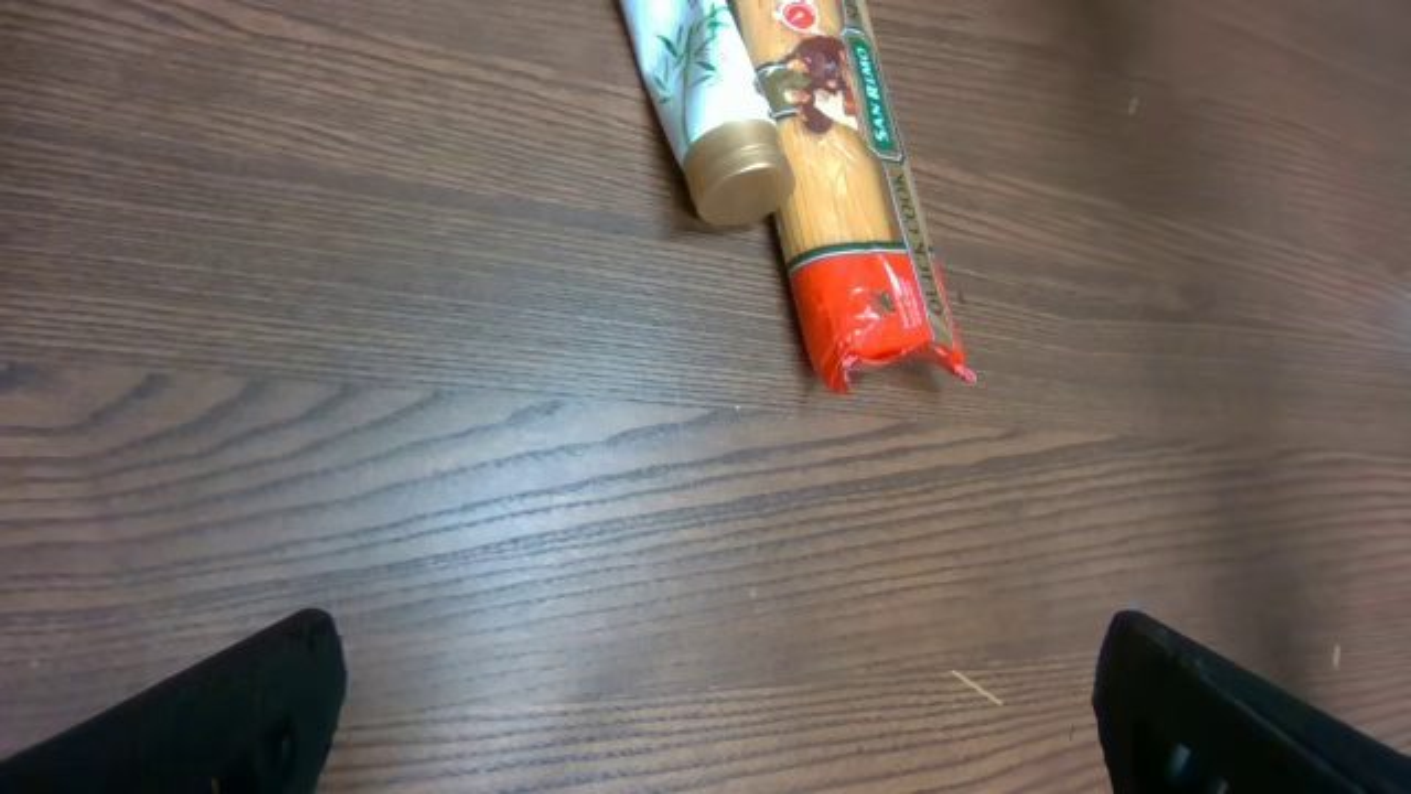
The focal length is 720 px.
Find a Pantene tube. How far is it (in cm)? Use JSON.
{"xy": [693, 58], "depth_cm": 33.2}
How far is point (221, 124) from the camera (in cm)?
27.6
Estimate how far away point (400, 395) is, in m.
0.28
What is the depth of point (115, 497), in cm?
23.5
